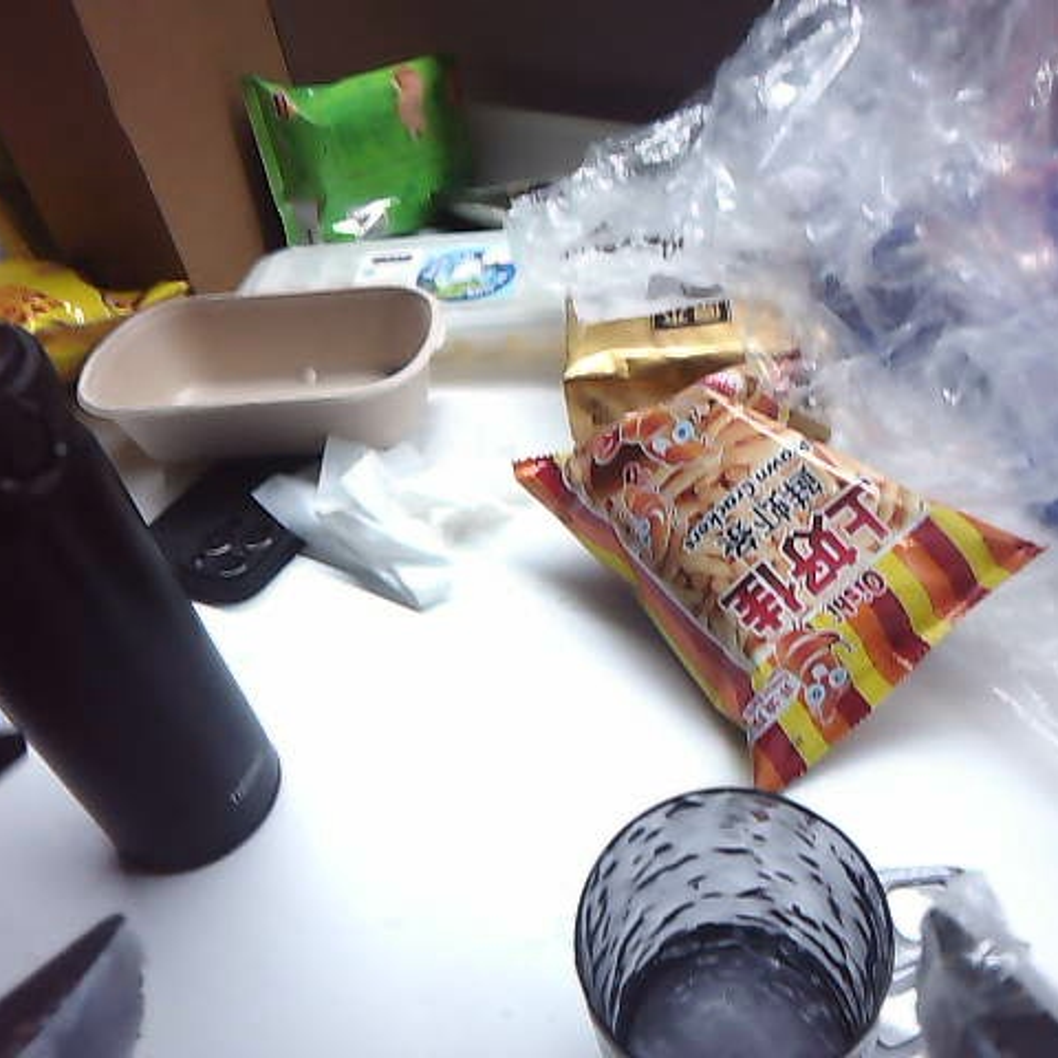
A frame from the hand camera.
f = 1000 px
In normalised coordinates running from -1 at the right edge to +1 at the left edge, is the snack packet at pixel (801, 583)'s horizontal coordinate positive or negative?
negative
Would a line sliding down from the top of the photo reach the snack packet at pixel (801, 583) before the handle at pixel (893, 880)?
yes
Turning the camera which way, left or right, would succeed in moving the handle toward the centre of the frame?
right
